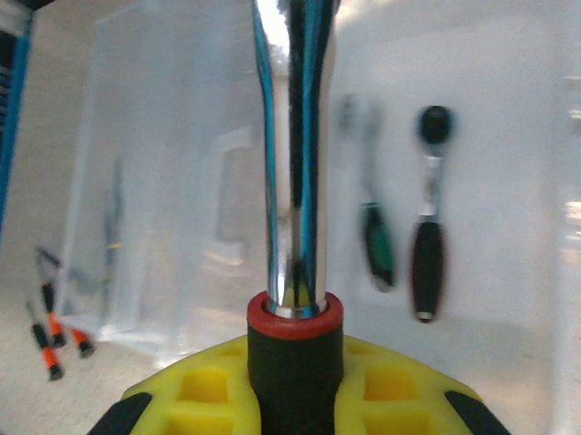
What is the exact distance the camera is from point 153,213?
40.9 centimetres

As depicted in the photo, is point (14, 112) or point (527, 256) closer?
point (527, 256)

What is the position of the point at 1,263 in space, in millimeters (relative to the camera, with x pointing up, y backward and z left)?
(-71, -595, 492)

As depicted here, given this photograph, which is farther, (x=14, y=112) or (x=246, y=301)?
(x=14, y=112)

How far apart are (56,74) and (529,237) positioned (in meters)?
0.68

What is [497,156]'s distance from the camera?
0.778 ft

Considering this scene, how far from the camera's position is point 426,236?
0.783ft

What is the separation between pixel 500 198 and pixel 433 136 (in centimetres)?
6.0

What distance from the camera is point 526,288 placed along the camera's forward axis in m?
0.22

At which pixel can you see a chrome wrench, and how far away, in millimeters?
[295, 181], 60 millimeters

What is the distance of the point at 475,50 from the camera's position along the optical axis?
252mm

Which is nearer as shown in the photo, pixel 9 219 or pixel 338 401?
pixel 338 401

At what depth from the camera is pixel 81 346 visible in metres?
0.43

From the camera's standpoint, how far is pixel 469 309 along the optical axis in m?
0.23

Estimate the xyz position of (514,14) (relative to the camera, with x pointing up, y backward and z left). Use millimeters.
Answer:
(142, -242, -153)

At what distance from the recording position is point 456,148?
251 millimetres

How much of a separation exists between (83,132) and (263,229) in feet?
1.17

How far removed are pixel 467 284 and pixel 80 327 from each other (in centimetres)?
45.9
